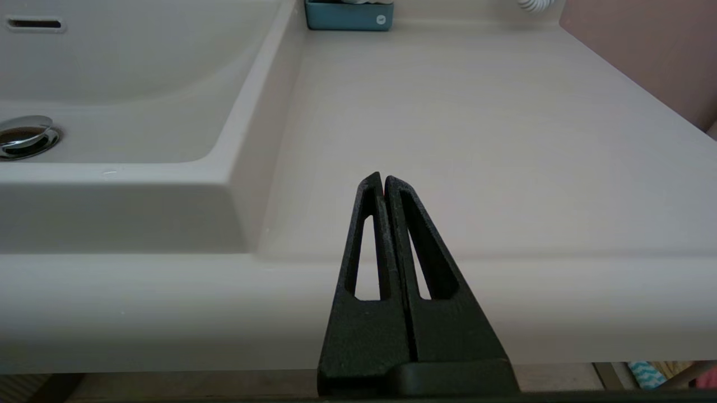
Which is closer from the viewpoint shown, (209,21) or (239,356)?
(239,356)

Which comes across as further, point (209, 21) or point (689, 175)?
point (209, 21)

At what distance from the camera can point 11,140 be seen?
38.3 centimetres

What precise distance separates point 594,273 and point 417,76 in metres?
0.283

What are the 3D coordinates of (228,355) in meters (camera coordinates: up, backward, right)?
(-0.094, -0.220, -0.081)

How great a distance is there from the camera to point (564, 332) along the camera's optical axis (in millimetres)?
219

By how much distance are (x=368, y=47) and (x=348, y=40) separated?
3.6 cm

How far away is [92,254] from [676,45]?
0.971 meters

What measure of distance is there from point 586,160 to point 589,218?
0.240 feet

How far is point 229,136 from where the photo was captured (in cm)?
22.5

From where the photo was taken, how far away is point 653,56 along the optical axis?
70.1 cm

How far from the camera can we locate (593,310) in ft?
0.710

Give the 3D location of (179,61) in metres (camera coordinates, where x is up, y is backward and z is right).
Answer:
(0.177, -0.448, -0.227)

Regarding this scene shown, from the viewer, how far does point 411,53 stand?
1.516 feet

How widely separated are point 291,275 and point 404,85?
270mm

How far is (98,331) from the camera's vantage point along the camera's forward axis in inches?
8.08

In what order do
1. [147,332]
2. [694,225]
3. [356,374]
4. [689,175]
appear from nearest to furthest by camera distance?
[356,374]
[147,332]
[694,225]
[689,175]

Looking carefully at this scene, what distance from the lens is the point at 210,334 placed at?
20.9cm

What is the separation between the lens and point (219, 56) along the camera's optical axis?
1.469 ft

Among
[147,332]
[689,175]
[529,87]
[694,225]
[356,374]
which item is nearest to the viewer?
[356,374]

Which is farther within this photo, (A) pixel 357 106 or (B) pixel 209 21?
(B) pixel 209 21

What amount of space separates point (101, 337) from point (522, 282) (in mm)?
251

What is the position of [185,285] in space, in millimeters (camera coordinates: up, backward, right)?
(-49, -212, -103)
